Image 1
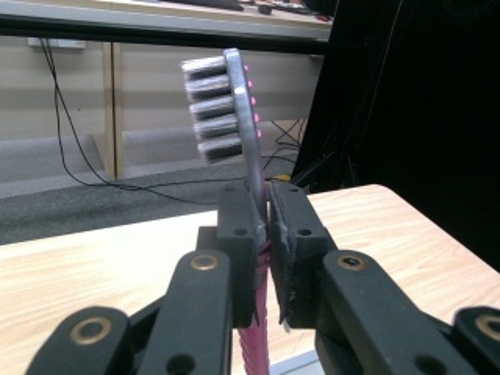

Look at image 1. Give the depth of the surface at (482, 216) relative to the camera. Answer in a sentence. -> From the lens, the surface at (482, 216) is about 1.047 m away.
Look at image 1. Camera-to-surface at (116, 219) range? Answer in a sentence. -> Measured from the camera, the surface at (116, 219) is 1.359 m away.
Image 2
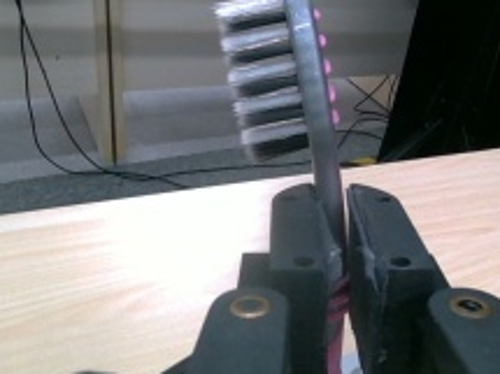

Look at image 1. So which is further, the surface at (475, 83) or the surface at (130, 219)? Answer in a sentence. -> Out of the surface at (475, 83) and the surface at (130, 219), the one further from the camera is the surface at (130, 219).
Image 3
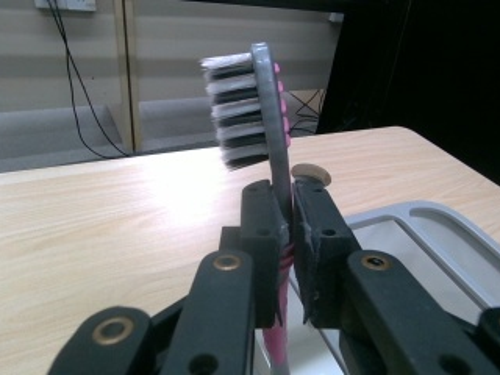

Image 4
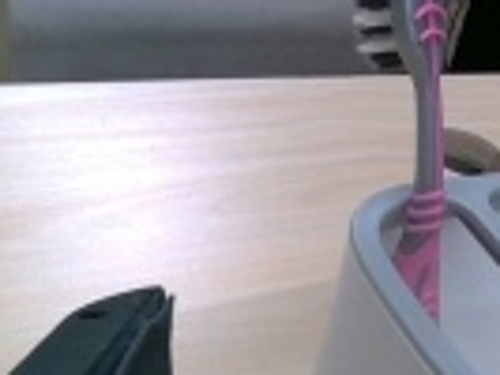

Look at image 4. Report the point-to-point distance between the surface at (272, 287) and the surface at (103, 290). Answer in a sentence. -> distance from the surface at (272, 287) to the surface at (103, 290) is roughly 0.064 m
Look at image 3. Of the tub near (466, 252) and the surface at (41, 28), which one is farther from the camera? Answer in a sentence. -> As for the surface at (41, 28) and the tub near (466, 252), the farther away is the surface at (41, 28).
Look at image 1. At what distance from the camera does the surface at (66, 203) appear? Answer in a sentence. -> Looking through the camera, the surface at (66, 203) is about 1.369 m away.
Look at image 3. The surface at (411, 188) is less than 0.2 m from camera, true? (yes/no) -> No.
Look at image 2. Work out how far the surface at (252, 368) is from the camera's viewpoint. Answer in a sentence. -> The photo places the surface at (252, 368) at a depth of 0.059 m.
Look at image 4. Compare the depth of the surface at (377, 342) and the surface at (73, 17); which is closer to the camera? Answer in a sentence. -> Between the surface at (377, 342) and the surface at (73, 17), the one that comes first in depth is the surface at (377, 342).
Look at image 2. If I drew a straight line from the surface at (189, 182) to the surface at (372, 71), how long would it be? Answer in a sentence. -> The Euclidean distance from the surface at (189, 182) to the surface at (372, 71) measures 0.771 m.
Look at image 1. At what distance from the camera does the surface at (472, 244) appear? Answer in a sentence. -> The camera's distance to the surface at (472, 244) comes out to 1.083 m.
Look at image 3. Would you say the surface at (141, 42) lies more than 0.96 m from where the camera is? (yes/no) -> Yes.
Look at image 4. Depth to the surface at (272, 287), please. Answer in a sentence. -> The surface at (272, 287) lies at roughly 0.322 m from the camera.
